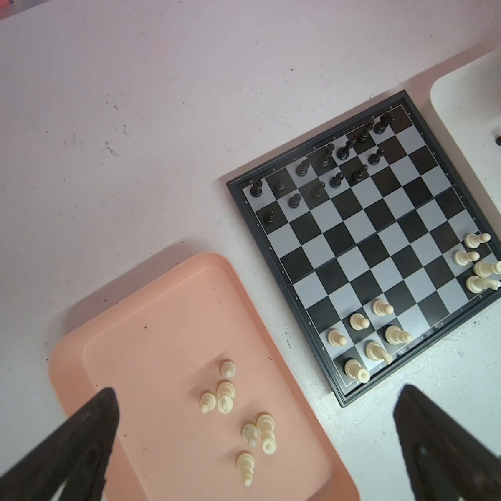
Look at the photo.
depth to the pink tray at 153,348:
11.5 in.
the board at 368,241 sideways distance from gripper:
Right by 5.1 in.
the pink tray at 153,348 left or right of hand:
Left.
the board at 368,241 approach depth from fingertips:
8.5 in.
